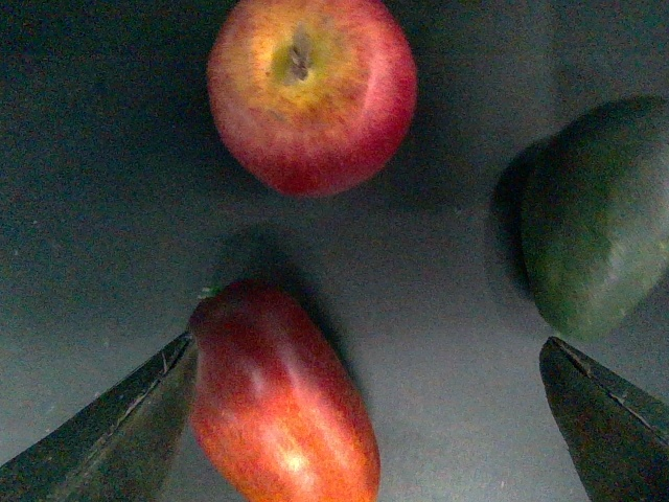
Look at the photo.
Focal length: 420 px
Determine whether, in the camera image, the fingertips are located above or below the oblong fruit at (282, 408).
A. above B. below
A
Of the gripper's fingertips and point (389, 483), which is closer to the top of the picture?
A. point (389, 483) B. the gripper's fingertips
B
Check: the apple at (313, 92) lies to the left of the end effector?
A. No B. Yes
B
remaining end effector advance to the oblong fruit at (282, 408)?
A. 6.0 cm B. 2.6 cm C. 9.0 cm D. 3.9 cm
B
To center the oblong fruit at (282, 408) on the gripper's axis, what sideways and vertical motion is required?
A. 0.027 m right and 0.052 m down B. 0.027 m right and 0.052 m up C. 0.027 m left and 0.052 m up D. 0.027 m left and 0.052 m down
D
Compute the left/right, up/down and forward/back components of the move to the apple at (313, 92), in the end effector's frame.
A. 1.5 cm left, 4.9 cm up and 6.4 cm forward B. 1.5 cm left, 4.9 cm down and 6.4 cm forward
A
